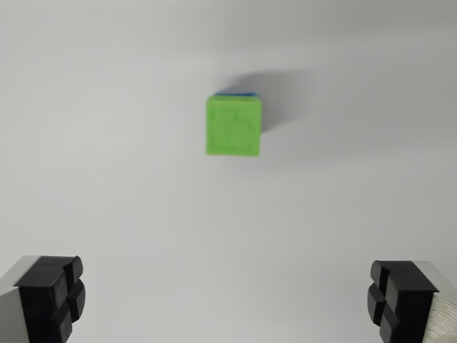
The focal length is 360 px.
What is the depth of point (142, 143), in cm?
46.7
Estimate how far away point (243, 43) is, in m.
0.431
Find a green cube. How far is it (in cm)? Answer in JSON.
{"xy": [233, 116], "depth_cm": 35.4}
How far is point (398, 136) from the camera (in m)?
0.461
